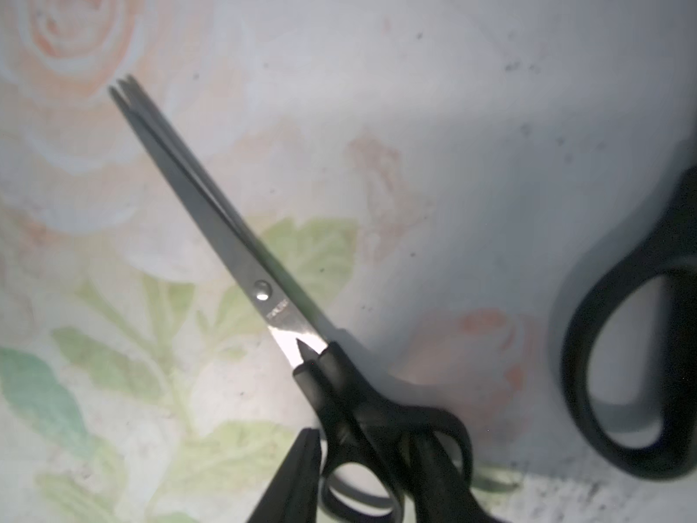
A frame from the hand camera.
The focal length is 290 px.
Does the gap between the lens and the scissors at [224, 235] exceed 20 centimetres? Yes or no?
no
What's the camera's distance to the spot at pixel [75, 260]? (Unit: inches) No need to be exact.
approx. 4 inches
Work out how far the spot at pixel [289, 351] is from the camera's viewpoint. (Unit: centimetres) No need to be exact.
approx. 9 centimetres
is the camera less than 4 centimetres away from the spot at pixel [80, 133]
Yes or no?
no
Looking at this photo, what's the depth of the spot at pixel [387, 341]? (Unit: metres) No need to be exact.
approx. 0.09 metres
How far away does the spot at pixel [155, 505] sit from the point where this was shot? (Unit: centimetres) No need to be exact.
approx. 12 centimetres
